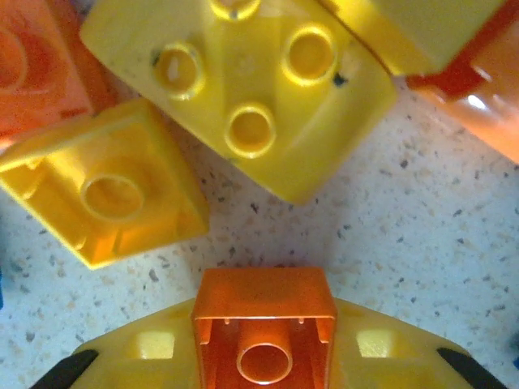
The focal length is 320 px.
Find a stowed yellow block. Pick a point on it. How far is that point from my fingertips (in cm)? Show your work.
Where the fingertips would meet: at (265, 315), depth ≈ 9.3 cm
Stowed yellow block: at (107, 180), depth ≈ 7.0 cm
Ahead = object depth - fingertip depth = 7.0 - 9.3 = -2.3 cm
Right of the fingertips ≈ -3.5 cm
Down from the fingertips ≈ -3.8 cm
Total distance = sqrt(ahead^2 + right^2 + down^2) = sqrt((-2.3)^2 + (-3.5)^2 + (-3.8)^2) = 5.7 cm
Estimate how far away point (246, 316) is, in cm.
7.2
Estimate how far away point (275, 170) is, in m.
0.062
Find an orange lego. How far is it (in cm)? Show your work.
Position in the image: (251, 303)
Opposite edges: (194, 328), (334, 328)
Size in the image = 334 - 194 = 140 px
Real size ≈ 3.3 cm
Distance = focal length * real size / size in the image = 320 * 3.3 / 140 = 7.5 cm
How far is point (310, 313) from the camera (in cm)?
7.2
